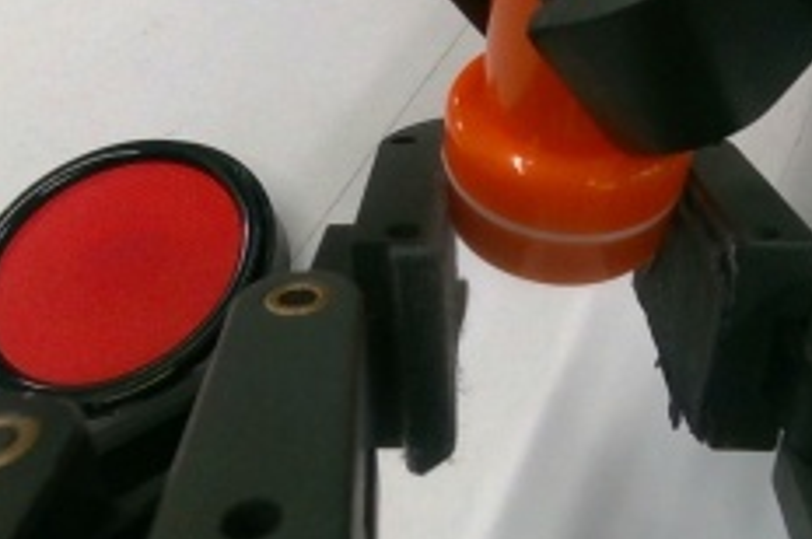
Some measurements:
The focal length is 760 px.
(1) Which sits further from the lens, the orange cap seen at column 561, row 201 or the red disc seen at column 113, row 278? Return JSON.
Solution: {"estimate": "red disc"}
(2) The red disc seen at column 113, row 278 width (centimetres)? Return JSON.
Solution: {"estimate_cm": 5.5}
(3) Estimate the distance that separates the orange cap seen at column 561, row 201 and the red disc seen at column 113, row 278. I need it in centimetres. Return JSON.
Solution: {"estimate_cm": 11.9}
